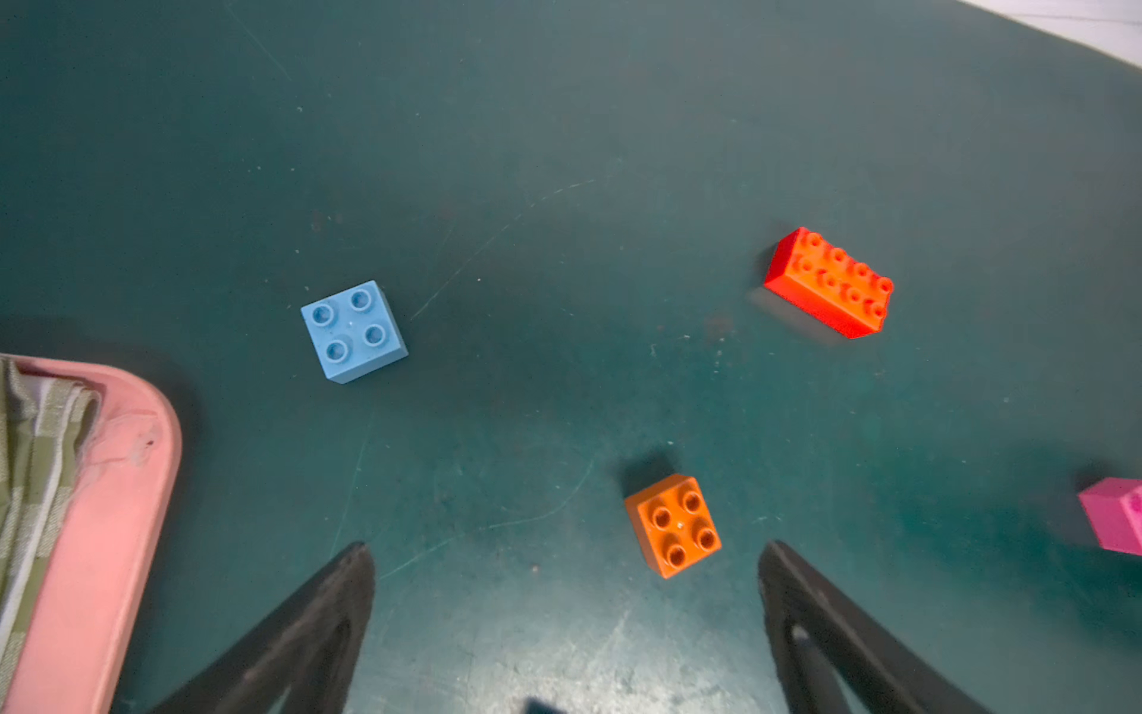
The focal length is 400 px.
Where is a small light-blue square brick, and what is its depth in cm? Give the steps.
Position in the image: (351, 331)
Edge pixels: (338, 293), (370, 372)
Span in pixels = √((370 - 338)² + (372 - 293)²) = 85 px
Actual span ≈ 3.6 cm
Distance from the camera = focal length · actual span / span in pixels = 400 · 3.6 / 85 = 16.9 cm
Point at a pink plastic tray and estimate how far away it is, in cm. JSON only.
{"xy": [106, 525], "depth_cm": 15.6}
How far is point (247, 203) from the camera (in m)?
0.194
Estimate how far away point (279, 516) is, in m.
0.170
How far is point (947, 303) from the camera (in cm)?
25.8
